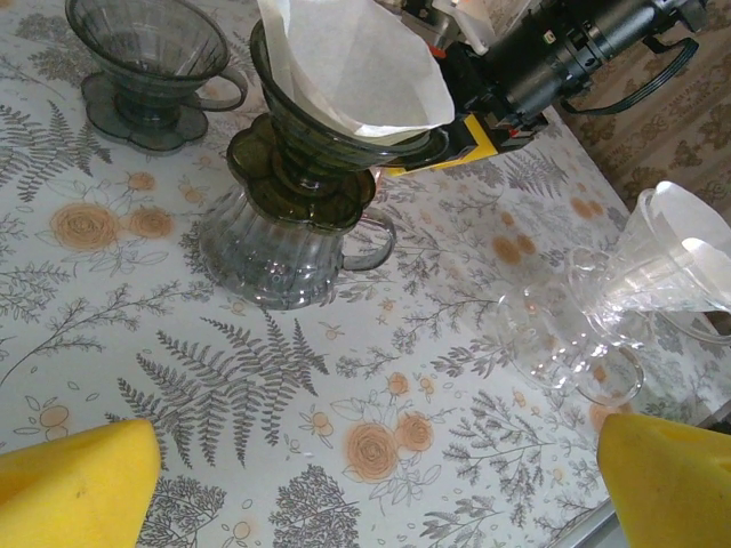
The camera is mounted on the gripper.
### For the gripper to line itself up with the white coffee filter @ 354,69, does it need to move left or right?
left

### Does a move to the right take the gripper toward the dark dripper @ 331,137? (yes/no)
No.

